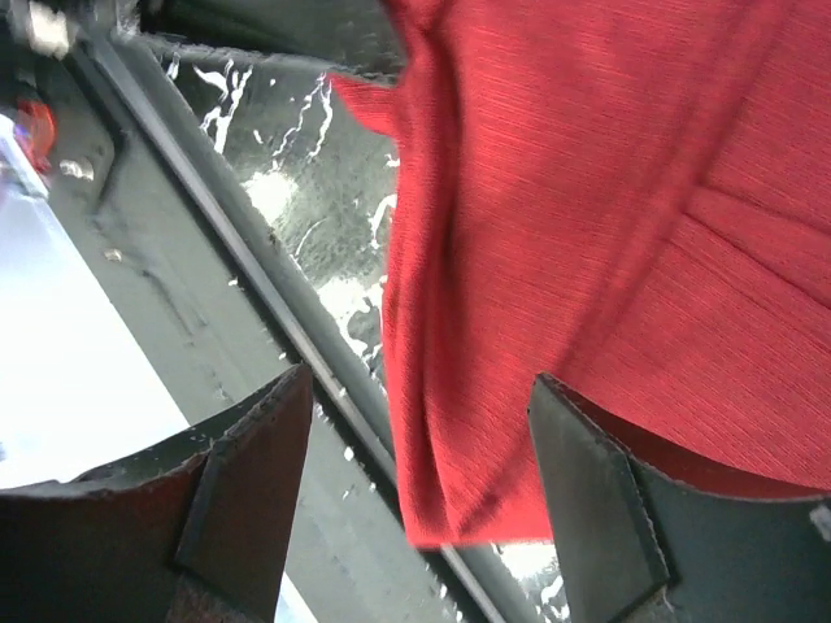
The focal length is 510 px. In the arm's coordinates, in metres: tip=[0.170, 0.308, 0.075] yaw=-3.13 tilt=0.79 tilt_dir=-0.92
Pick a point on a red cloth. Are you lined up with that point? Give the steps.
Red cloth: pixel (613, 217)
Going straight down, the gripper lands at: (479, 342)
Gap right in the image ≈ 0.041 m
Gap up in the image ≈ 0.046 m
Image right, in the arm's axes = (cos(yaw), sin(yaw)) = (cos(-3.13), sin(-3.13)) = (-1.000, -0.012)
Image up, in the arm's axes = (-sin(yaw), cos(yaw)) = (0.012, -1.000)
Move = gap right * image right + gap up * image up = 0.041 * (-1.000, -0.012) + 0.046 * (0.012, -1.000) = (-0.040, -0.046) m
New position = tip + move = (0.170, 0.308) + (-0.040, -0.046) = (0.130, 0.262) m
Distance to move = sqrt((-0.040)^2 + (-0.046)^2) = 0.061 m
Lined up (within 0.02 m)? 0.061 >= 0.02, so no
